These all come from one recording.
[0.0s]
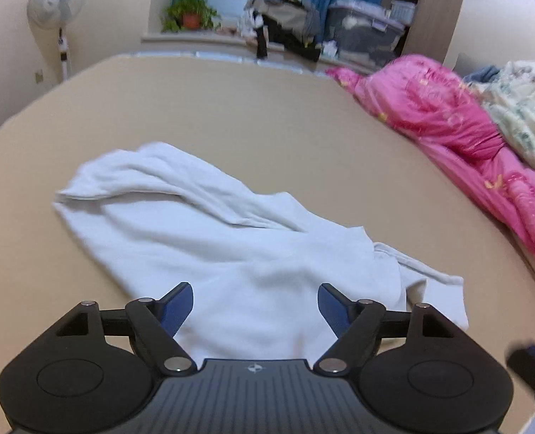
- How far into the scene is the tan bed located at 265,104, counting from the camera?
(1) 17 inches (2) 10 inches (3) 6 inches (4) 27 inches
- (4) 27 inches
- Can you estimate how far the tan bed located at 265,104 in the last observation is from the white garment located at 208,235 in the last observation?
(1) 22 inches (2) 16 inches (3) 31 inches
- (1) 22 inches
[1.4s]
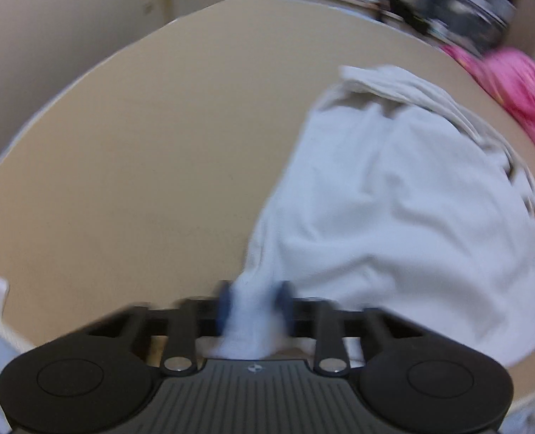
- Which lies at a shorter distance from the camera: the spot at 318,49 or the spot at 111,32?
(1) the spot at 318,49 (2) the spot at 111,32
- (1) the spot at 318,49
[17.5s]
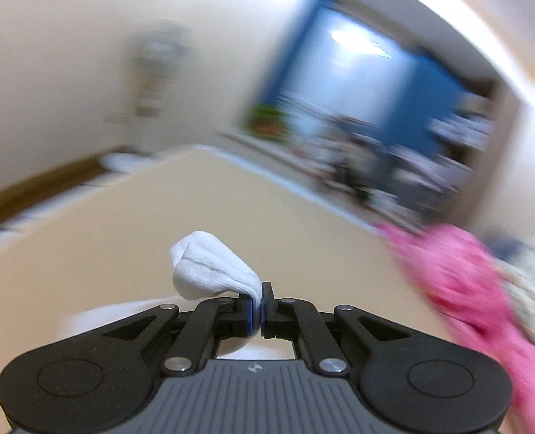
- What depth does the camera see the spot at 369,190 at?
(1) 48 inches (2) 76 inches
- (2) 76 inches
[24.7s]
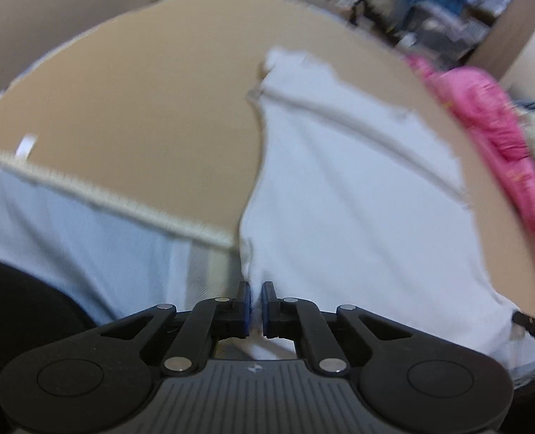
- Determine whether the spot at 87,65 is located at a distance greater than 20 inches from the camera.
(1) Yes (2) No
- (2) No
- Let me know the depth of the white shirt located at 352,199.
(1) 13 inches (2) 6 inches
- (1) 13 inches
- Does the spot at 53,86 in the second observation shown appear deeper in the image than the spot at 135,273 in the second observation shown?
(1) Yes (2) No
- (1) Yes
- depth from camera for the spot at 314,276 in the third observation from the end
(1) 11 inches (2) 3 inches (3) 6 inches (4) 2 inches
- (3) 6 inches
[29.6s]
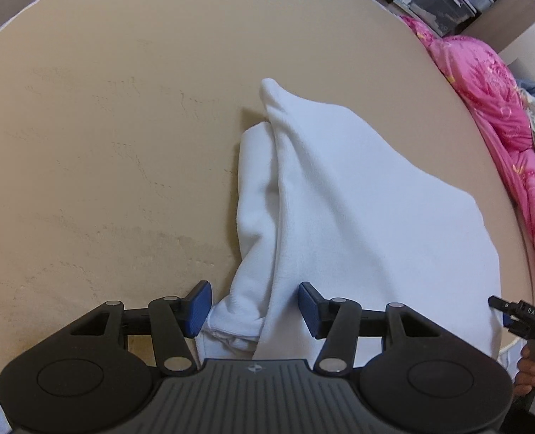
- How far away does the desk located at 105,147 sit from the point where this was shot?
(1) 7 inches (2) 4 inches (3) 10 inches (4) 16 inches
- (1) 7 inches
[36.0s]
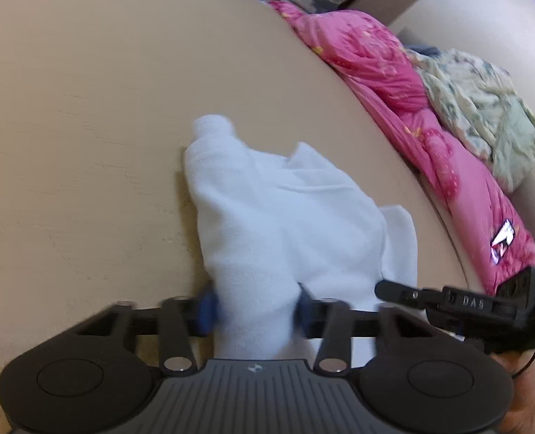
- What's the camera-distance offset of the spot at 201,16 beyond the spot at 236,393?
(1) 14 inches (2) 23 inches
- (1) 14 inches
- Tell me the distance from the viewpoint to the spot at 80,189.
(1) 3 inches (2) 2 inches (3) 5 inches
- (3) 5 inches
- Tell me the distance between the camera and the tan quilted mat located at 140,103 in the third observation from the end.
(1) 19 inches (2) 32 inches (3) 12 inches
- (3) 12 inches
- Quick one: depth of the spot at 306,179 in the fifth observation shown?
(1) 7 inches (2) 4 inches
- (1) 7 inches
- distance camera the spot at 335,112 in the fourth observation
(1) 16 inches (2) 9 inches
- (1) 16 inches
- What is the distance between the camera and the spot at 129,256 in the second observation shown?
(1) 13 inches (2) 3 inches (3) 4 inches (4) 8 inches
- (4) 8 inches
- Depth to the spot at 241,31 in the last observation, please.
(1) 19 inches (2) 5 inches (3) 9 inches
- (1) 19 inches
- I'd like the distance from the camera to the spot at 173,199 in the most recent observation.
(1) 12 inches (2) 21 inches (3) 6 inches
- (3) 6 inches
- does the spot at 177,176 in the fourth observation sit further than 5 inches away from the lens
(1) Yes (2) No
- (1) Yes
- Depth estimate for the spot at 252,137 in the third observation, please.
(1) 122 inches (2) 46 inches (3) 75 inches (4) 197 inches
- (3) 75 inches
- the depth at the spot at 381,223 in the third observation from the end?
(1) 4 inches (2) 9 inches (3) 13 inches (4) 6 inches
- (3) 13 inches
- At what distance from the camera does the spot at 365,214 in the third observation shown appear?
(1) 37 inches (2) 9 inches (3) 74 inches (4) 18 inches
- (3) 74 inches
